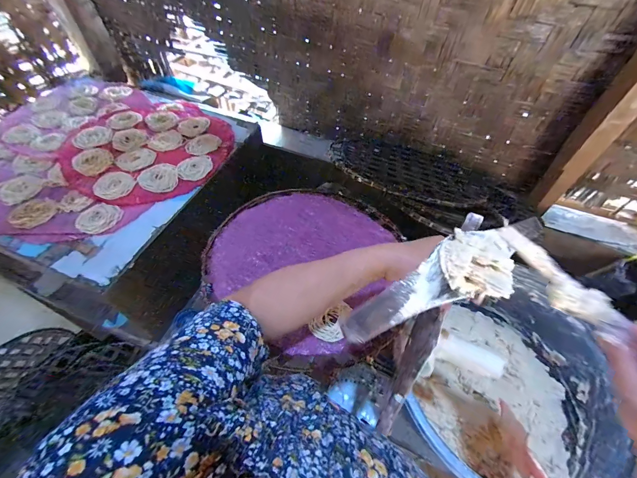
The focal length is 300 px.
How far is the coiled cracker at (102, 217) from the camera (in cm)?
57.2
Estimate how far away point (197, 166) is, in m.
0.66
